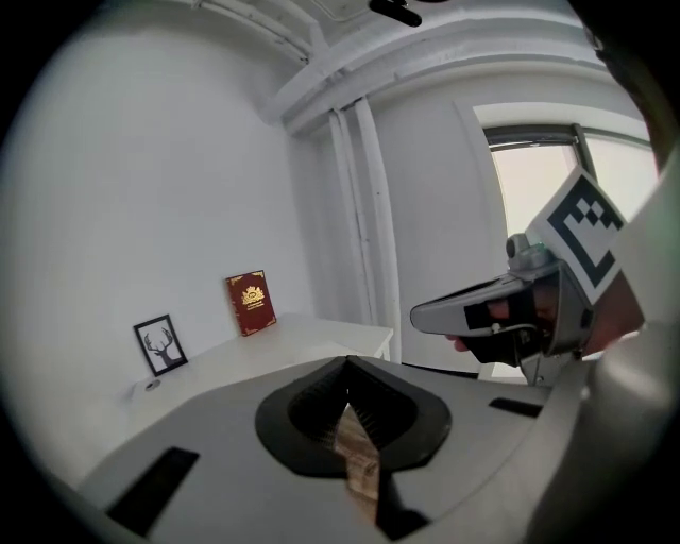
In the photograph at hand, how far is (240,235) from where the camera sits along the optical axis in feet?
2.243

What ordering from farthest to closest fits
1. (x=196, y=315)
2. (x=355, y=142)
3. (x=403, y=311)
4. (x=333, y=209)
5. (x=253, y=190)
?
(x=333, y=209) > (x=403, y=311) > (x=355, y=142) > (x=253, y=190) > (x=196, y=315)

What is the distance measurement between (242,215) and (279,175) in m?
0.377

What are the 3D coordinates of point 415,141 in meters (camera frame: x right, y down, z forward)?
(0.447, -0.812, 0.758)

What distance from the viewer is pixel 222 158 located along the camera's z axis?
57.5 centimetres

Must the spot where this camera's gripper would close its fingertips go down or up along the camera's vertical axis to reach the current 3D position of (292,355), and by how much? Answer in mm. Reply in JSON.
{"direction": "down", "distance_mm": 207}

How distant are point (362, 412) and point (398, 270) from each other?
101.7 cm

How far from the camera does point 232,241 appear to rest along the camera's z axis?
0.649 metres

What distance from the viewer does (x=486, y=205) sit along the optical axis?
2.171 feet

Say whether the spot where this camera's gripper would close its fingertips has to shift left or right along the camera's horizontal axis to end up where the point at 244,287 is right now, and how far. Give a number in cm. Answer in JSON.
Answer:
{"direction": "left", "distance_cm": 44.7}

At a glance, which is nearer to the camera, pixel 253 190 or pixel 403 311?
pixel 253 190

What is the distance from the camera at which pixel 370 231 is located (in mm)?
877

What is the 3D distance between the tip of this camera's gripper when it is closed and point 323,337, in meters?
0.494

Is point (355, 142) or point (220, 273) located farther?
point (355, 142)

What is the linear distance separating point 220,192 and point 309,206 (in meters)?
0.587

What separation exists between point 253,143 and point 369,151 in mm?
666

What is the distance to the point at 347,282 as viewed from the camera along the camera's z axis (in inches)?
49.59

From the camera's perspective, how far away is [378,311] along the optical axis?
96.8 centimetres

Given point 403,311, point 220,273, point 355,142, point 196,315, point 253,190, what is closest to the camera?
point 196,315

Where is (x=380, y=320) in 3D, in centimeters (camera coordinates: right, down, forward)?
(24.2, 28.6, 97.4)

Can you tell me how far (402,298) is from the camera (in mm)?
1059

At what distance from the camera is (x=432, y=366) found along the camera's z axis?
1036 millimetres

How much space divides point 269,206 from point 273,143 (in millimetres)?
455

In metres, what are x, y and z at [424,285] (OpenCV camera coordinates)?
(0.525, 0.065, 0.960)

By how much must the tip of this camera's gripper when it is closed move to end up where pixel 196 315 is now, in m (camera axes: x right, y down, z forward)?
(-0.600, 0.109, 0.397)

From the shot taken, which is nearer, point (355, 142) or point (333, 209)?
point (355, 142)

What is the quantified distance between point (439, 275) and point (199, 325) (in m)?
1.258
